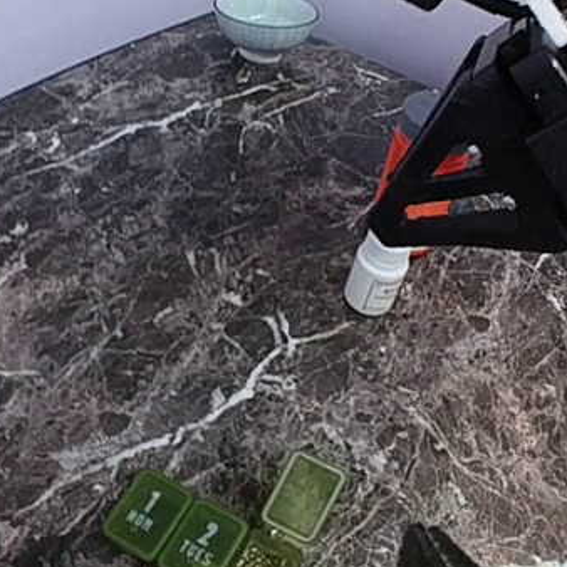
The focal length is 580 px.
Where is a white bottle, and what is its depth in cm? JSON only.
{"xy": [378, 270], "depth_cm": 33.9}
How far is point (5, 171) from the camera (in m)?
0.442
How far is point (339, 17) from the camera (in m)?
0.716
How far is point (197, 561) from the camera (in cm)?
22.9
